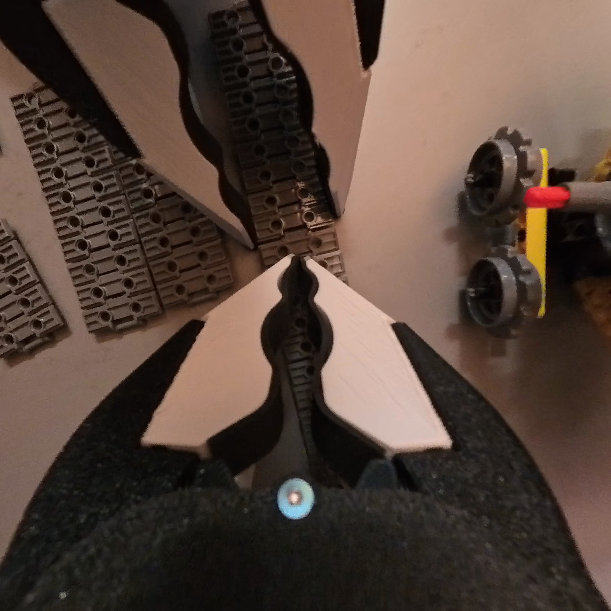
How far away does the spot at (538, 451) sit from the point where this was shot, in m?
0.170
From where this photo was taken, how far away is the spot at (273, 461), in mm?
172
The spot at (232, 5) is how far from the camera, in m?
0.150
